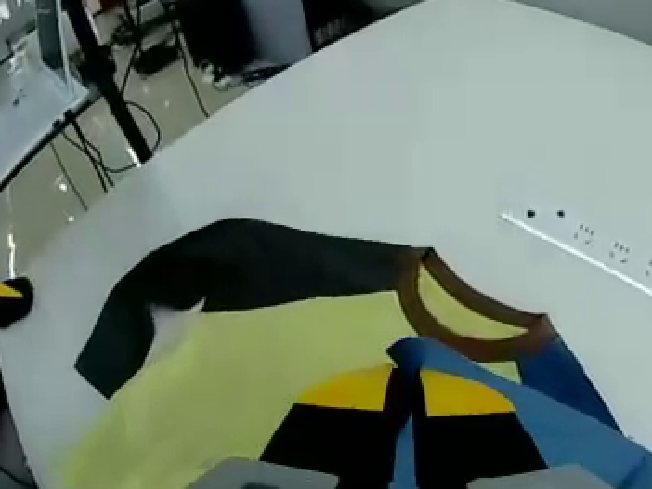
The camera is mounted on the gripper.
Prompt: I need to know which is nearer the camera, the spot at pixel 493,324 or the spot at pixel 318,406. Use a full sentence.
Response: Between the spot at pixel 493,324 and the spot at pixel 318,406, the lens is nearest to the spot at pixel 318,406.

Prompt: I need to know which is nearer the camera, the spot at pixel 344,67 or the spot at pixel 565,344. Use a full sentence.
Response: Between the spot at pixel 344,67 and the spot at pixel 565,344, the lens is nearest to the spot at pixel 565,344.

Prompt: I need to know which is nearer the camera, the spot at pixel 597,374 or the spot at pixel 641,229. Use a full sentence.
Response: Between the spot at pixel 597,374 and the spot at pixel 641,229, the lens is nearest to the spot at pixel 597,374.

